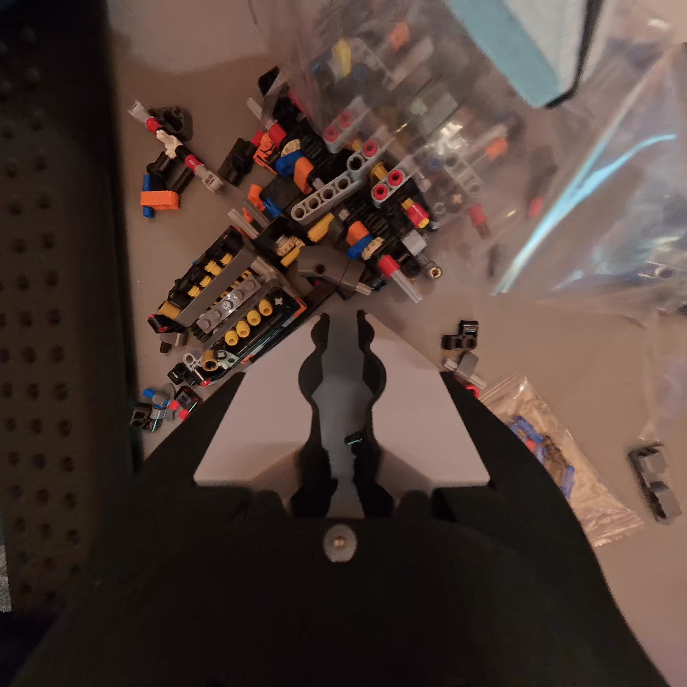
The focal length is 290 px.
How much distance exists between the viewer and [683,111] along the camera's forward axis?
98mm

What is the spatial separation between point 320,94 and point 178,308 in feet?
0.394

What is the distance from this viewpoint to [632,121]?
0.104 metres

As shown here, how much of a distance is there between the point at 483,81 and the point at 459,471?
0.152 meters

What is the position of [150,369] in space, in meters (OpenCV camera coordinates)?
(-0.123, 0.016, 0.184)

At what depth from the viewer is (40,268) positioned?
16.8 cm

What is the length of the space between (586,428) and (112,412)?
26.1 cm

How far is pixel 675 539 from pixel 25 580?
36.8 centimetres

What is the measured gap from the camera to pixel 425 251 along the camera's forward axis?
154 millimetres

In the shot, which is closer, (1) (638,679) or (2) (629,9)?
(1) (638,679)

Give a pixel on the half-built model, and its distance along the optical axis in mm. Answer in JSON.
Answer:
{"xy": [282, 253], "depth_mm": 152}

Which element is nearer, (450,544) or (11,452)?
(450,544)

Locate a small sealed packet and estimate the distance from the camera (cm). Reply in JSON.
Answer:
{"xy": [550, 453], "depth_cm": 14.7}

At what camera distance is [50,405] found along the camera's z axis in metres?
0.170

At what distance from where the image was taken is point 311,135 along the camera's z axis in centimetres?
13.2

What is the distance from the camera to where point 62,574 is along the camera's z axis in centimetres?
17.4

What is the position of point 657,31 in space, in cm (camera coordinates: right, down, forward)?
(11.2, -11.1, 10.3)

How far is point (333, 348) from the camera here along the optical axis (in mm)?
165

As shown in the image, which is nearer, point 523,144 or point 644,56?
point 644,56
